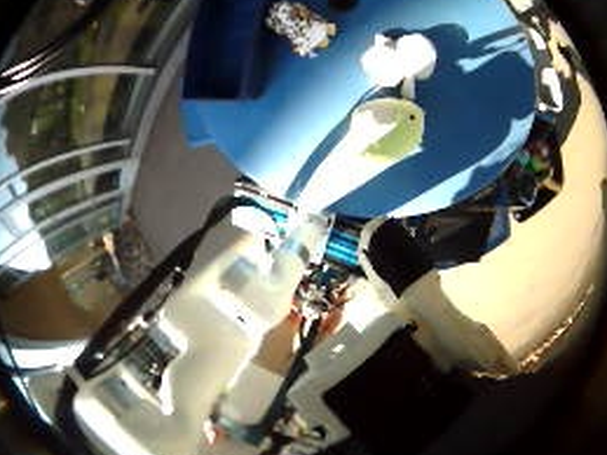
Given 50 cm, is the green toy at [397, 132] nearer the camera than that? Yes.
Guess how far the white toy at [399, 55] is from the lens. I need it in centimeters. 19.2 cm.
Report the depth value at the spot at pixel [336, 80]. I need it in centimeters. 30.8 cm.
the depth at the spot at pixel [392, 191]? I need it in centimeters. 38.3 cm.
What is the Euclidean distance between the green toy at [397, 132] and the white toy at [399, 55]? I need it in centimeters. 14.5 cm.
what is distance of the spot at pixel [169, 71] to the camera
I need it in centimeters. 103.4 cm.
